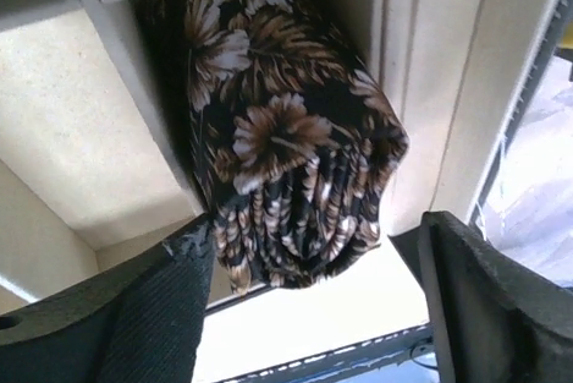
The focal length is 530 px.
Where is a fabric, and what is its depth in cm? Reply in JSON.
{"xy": [299, 142], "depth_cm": 11.6}
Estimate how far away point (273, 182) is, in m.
0.14
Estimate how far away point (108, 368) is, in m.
0.08
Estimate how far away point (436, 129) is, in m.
0.18
